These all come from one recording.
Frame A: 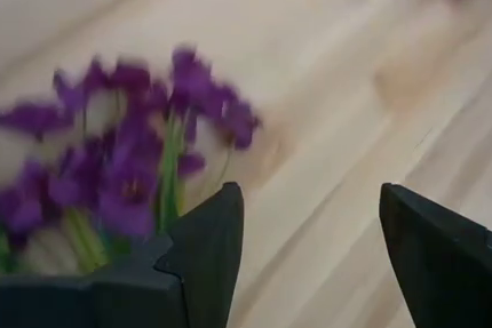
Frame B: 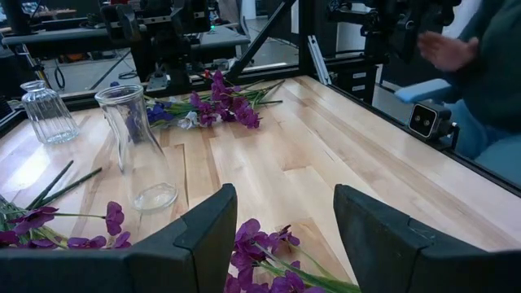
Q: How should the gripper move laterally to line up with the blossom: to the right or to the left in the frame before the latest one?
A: Left.
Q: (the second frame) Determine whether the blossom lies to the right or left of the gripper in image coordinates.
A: Left.
